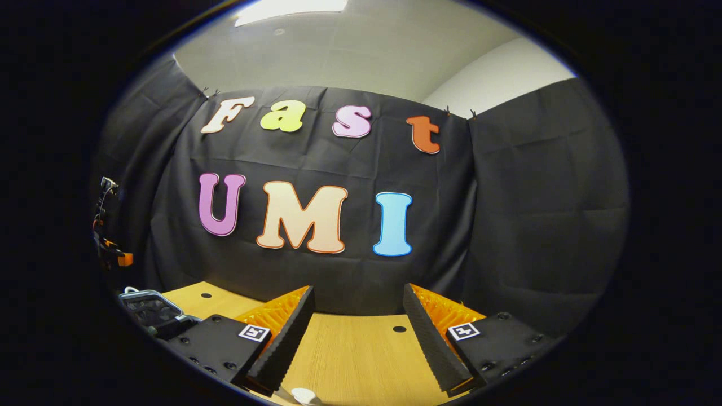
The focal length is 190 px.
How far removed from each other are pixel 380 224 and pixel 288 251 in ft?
1.31

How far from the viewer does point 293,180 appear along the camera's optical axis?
0.71 metres

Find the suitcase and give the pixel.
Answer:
(147, 307)

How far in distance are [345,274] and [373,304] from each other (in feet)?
0.68

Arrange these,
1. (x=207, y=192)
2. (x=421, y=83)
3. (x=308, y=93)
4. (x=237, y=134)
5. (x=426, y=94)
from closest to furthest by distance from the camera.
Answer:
(x=207, y=192) < (x=237, y=134) < (x=308, y=93) < (x=421, y=83) < (x=426, y=94)

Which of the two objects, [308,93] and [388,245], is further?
[308,93]

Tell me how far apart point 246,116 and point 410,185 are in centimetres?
97.1

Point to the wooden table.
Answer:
[350, 350]

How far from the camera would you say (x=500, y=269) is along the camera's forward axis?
62.2cm

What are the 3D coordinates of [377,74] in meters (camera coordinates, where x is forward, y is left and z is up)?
(1.698, -0.226, 1.957)

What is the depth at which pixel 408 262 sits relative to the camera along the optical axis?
736mm

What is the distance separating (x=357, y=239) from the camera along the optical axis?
72.2 cm

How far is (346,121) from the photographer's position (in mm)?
815

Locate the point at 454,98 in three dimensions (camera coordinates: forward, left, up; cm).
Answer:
(145.8, -107.3, 139.3)

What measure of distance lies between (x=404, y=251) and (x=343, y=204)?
34.6 centimetres

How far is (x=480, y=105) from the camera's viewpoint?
3.622 feet

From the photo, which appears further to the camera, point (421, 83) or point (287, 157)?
point (421, 83)

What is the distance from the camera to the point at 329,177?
0.75 meters

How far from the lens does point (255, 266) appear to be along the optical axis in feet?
2.06
